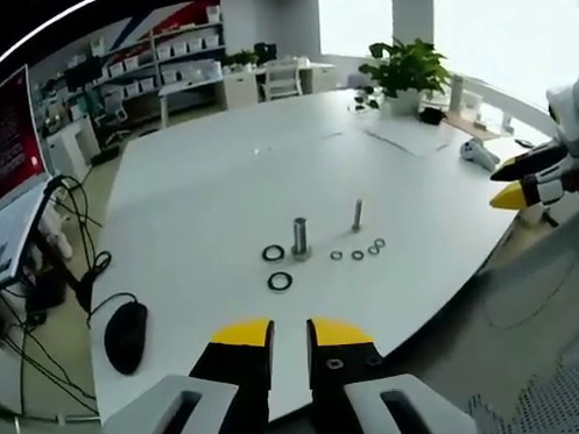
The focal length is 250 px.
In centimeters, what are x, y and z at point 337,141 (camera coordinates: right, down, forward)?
(14.8, -23.3, 72.7)

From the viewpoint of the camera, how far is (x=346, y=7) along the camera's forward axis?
9.361ft

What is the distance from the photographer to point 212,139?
82.3cm

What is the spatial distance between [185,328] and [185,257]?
0.14 m

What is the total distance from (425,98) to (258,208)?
3.272 ft

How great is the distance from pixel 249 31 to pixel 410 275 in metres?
5.92

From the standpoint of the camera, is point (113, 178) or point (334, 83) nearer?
point (113, 178)

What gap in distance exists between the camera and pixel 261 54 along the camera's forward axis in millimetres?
3425

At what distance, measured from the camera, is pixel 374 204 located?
47.1 cm

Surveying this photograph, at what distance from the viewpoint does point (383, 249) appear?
14.90 inches

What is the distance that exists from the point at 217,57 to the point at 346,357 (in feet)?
19.16

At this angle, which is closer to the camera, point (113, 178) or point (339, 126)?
point (339, 126)

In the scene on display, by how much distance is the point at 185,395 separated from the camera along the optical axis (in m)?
0.05

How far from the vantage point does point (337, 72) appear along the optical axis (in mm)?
3149

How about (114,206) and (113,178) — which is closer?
(114,206)

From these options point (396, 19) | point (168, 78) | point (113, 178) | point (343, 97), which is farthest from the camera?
point (168, 78)

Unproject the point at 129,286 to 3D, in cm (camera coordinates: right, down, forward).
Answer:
(-27.0, 12.1, 34.4)

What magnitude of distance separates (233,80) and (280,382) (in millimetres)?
3221

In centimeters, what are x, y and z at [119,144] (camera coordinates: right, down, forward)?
(-304.3, -127.2, 350.9)

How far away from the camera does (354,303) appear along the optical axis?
1.019ft

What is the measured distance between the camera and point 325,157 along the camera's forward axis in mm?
643

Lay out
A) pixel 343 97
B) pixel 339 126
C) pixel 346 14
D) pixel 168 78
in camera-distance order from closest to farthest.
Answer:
pixel 339 126 → pixel 343 97 → pixel 346 14 → pixel 168 78

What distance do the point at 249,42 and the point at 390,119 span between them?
518.6 centimetres
